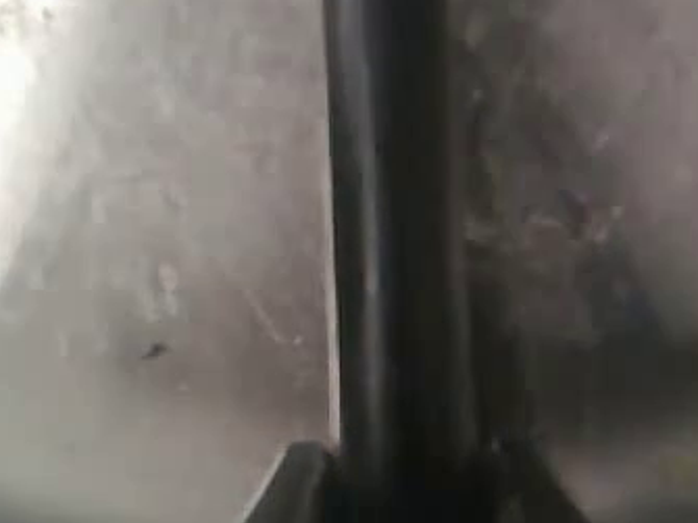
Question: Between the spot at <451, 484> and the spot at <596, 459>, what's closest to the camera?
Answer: The spot at <451, 484>

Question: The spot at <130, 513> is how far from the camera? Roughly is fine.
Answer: 15 cm

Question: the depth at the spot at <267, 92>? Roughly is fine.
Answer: 13 cm

